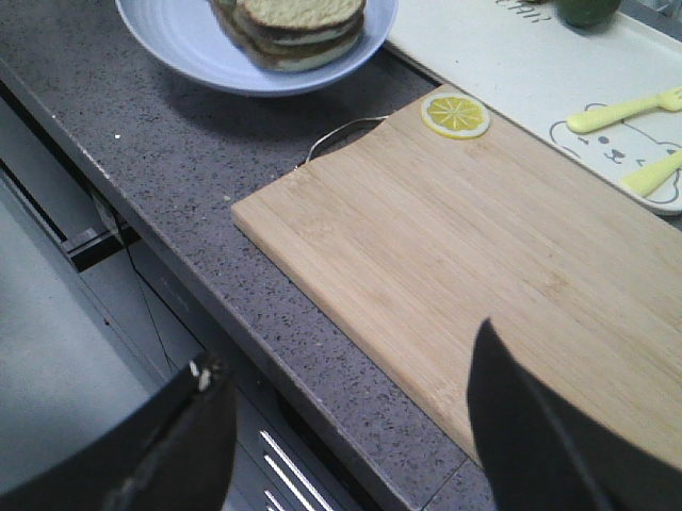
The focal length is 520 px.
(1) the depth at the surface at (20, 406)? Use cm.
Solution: Roughly 110.2 centimetres.
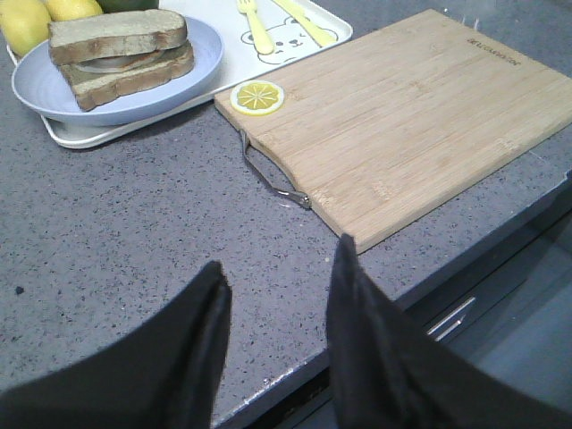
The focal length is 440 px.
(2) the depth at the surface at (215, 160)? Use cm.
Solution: Roughly 42.4 centimetres.
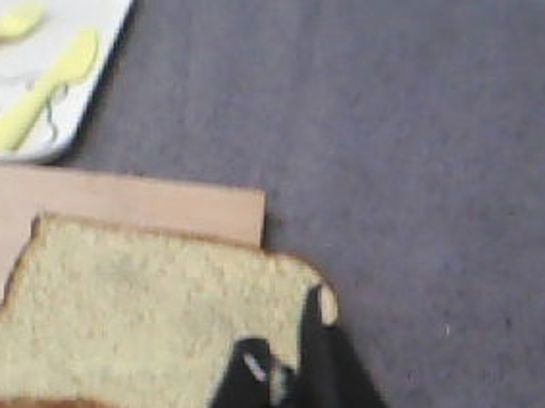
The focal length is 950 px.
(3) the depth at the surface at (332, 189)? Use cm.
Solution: Roughly 53.2 centimetres.
